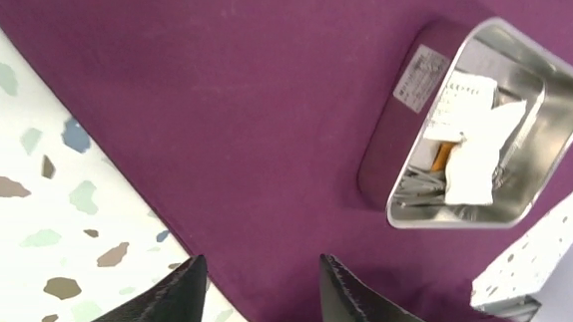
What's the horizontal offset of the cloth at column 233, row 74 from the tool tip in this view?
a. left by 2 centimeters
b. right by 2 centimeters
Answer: a
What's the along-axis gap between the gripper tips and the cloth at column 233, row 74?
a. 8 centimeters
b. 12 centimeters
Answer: b
